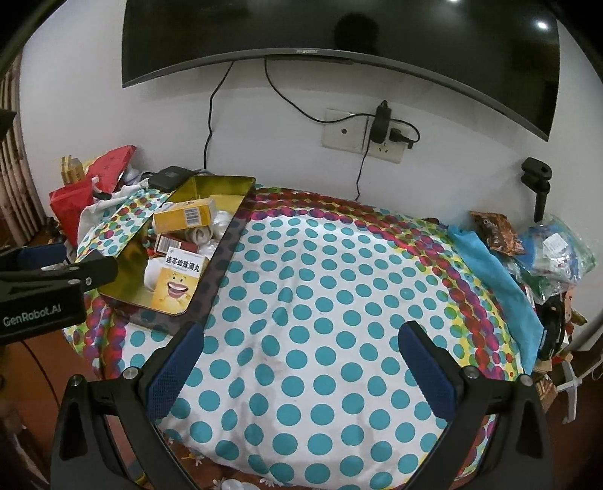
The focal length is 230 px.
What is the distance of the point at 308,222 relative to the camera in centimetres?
43.4

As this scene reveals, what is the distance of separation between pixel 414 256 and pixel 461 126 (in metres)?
0.293

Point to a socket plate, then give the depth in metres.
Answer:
(361, 136), 0.410 metres

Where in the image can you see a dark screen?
[339,34]

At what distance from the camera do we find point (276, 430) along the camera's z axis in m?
0.180

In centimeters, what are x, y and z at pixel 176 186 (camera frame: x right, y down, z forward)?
(-30.8, -17.3, 49.8)

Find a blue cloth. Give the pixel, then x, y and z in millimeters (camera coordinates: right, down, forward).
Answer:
(497, 279), at (358, 42, 310)

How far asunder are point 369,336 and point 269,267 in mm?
173

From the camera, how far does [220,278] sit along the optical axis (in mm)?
310

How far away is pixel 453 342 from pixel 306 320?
0.213 meters

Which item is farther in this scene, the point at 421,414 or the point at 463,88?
the point at 463,88

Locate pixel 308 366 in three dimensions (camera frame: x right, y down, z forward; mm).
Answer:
(8, 123, 236)

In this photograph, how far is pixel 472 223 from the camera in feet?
1.489

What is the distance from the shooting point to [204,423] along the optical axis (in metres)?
0.174

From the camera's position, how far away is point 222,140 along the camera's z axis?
493 mm

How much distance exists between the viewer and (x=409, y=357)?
9.0 centimetres

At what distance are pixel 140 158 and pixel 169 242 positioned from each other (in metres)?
0.539

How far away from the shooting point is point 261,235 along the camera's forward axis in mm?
397

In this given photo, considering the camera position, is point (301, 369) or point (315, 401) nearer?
point (315, 401)
